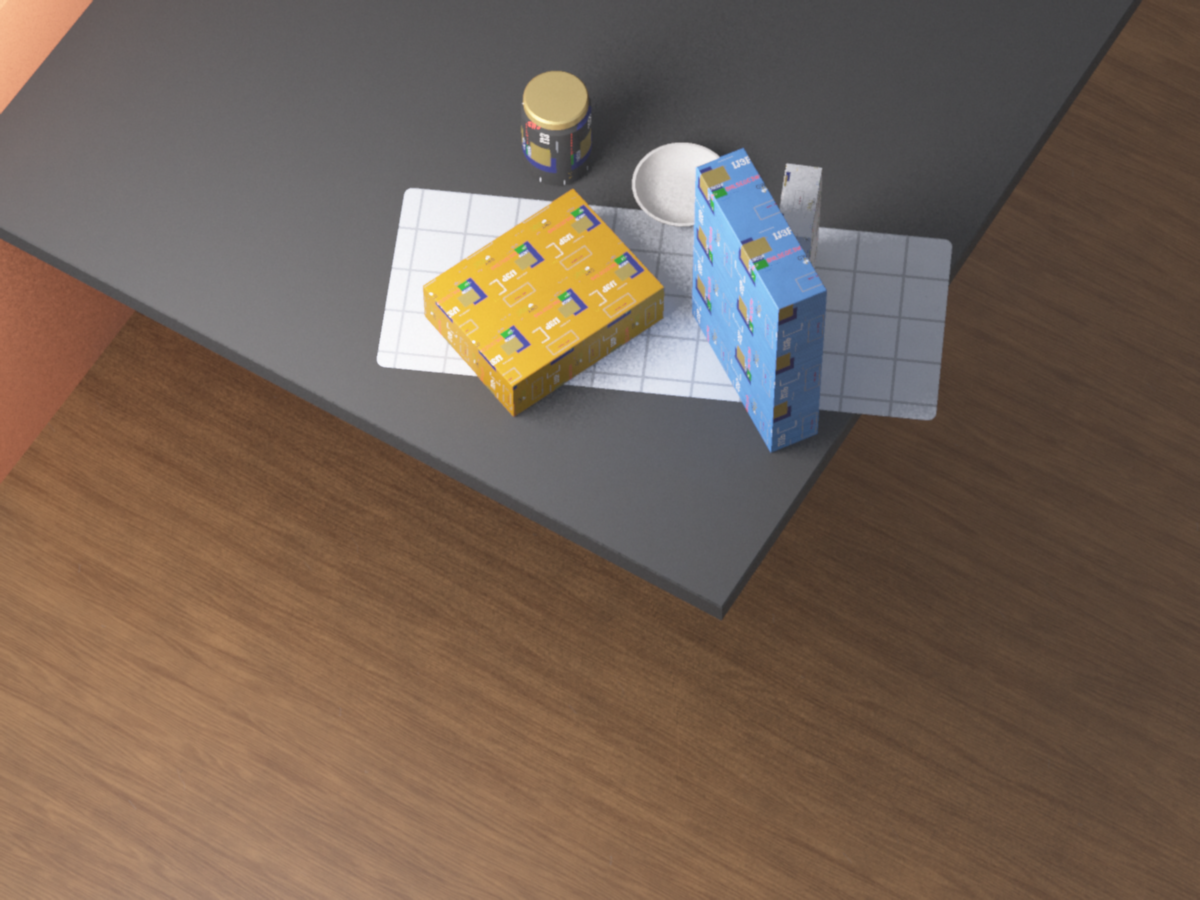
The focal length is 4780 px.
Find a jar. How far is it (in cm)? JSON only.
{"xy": [556, 128], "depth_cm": 526.2}
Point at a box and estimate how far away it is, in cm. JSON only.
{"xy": [758, 299], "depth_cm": 498.8}
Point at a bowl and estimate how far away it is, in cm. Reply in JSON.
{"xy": [670, 182], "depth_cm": 535.6}
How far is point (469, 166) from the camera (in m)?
5.373
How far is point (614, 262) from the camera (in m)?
5.229
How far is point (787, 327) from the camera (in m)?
4.970
